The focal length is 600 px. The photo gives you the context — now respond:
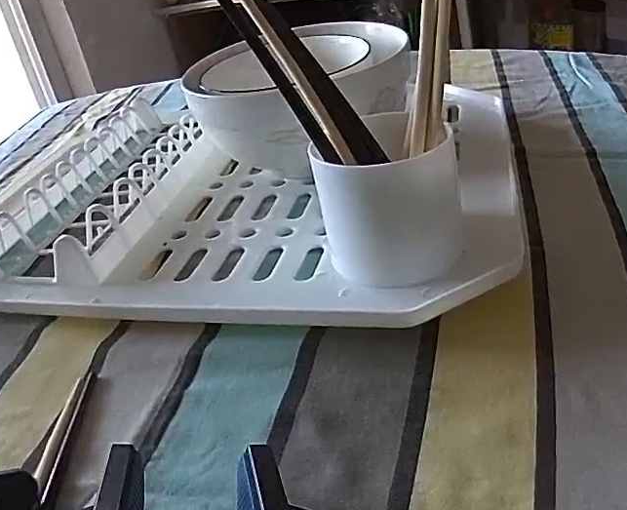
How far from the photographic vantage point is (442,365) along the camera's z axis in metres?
0.24

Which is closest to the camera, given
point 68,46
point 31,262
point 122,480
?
point 122,480

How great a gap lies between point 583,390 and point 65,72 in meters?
1.35

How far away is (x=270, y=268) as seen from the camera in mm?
312

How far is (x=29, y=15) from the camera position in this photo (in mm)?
1175

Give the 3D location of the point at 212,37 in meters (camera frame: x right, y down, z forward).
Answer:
(-0.252, -0.591, 1.538)

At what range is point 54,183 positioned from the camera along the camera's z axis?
1.535ft

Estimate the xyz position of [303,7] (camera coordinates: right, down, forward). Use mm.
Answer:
(-2, -620, 1424)

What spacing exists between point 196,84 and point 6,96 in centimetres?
124.5

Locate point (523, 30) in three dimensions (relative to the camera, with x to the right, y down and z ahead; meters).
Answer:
(0.551, -0.565, 1.390)

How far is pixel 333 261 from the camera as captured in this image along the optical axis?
0.961ft

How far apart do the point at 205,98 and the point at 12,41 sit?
1.15 m

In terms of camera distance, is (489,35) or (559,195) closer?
(559,195)

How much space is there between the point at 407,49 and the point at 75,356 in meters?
0.27

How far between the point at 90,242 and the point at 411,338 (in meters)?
0.21

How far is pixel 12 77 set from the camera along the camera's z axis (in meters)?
1.31

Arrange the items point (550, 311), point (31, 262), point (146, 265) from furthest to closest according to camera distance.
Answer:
point (31, 262) > point (146, 265) > point (550, 311)

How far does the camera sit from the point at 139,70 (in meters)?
1.39

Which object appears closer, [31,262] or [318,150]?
[318,150]

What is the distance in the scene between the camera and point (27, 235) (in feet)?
1.22

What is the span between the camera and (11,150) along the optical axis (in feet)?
2.01

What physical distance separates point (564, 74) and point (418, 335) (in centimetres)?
37.3
